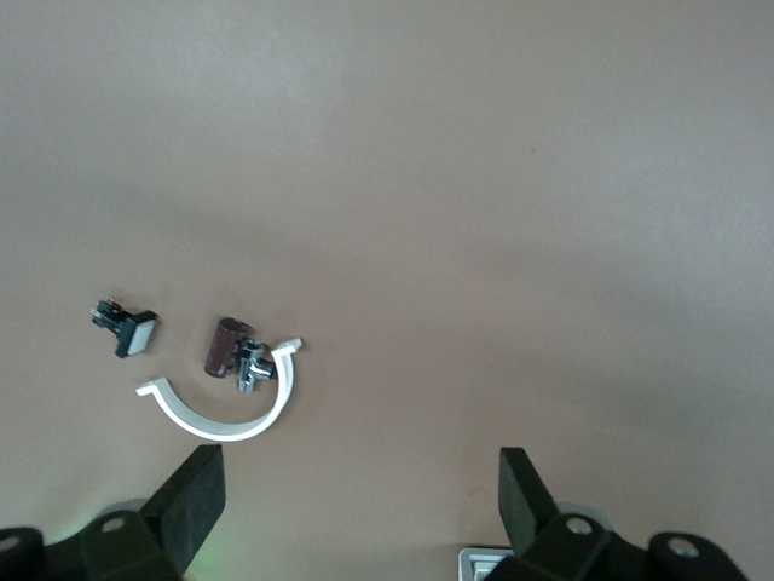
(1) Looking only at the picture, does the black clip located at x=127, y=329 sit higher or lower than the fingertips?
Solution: higher
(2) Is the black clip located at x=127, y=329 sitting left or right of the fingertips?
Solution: left
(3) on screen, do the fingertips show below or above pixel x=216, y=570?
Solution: above
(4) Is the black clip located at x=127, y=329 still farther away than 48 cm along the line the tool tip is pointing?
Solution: no
